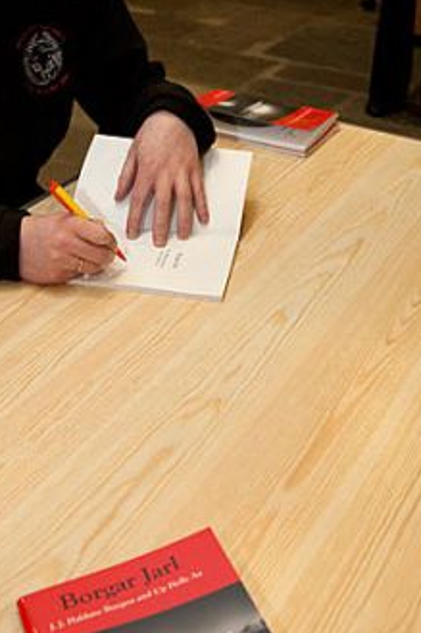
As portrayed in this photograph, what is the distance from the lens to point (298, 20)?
5.46 metres

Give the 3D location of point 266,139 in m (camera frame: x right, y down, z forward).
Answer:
(0.09, -0.29, 1.77)

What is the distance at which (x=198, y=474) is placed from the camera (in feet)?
3.35

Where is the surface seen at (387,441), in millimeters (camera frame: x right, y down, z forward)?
(173, 121, 1083)

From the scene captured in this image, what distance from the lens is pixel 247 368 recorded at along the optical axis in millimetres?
1182

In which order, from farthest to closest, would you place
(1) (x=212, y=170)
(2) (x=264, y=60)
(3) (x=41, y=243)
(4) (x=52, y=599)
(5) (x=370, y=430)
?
(2) (x=264, y=60) > (1) (x=212, y=170) > (3) (x=41, y=243) > (5) (x=370, y=430) > (4) (x=52, y=599)

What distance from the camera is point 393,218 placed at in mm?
1547

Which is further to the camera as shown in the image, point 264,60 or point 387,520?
point 264,60

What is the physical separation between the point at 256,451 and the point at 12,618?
0.29 meters

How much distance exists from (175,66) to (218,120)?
9.35 feet

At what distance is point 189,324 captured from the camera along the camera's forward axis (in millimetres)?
1261

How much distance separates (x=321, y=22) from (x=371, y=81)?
1.46m

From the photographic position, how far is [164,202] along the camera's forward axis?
1.44 metres

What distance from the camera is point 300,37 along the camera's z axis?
515cm

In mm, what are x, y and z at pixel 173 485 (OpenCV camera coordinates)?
(-32, 151, 1007)

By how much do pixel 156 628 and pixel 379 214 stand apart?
2.80 feet

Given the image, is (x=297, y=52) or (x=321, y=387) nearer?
(x=321, y=387)

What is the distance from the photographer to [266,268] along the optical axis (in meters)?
1.39

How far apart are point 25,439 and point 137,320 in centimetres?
25

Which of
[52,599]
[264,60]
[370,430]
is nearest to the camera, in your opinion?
[52,599]

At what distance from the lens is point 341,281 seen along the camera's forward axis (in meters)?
1.37

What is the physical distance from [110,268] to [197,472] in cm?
40

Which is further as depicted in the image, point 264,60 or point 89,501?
point 264,60
